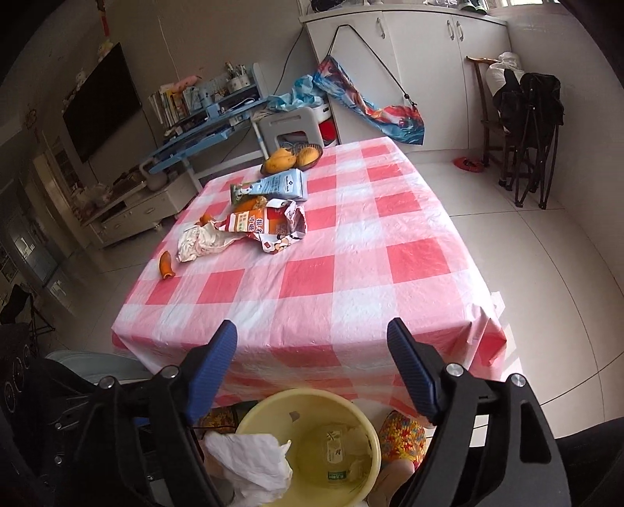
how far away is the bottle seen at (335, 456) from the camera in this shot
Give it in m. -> Approximately 0.369 m.
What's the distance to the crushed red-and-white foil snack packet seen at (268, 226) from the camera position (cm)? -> It's about 31.5 cm away.
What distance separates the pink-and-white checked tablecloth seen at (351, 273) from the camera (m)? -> About 0.233 m from the camera.
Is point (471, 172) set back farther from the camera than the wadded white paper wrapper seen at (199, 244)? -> yes
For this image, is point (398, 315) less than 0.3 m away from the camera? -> yes
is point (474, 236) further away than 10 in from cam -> yes
